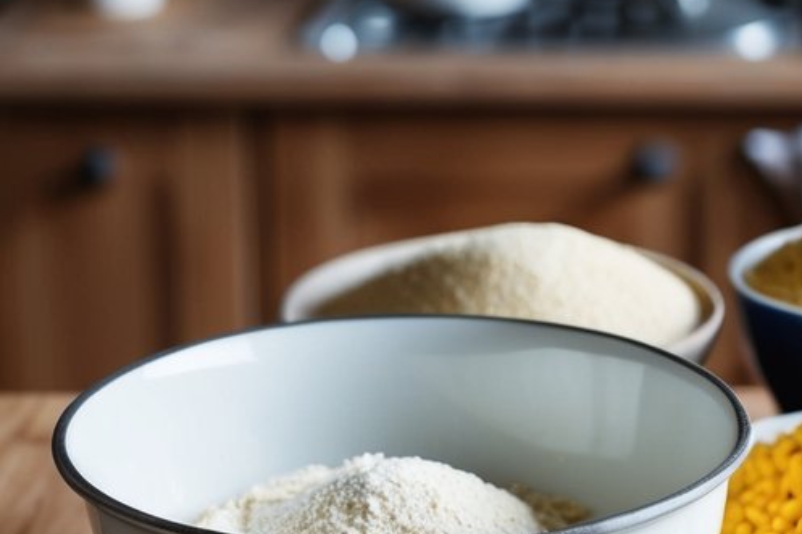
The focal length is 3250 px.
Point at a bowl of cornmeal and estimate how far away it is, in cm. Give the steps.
Position in the image: (522, 284)
Edge pixels: (294, 279), (722, 296)
Apparent size = √((722 - 294)² + (296 - 279)²) = 428 px
Real size ≈ 19.6 cm
Depth = focal length · real size / apparent size = 3250 · 19.6 / 428 = 148.8 cm
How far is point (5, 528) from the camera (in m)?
1.50
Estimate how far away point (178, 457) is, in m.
1.29
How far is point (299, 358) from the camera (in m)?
1.35
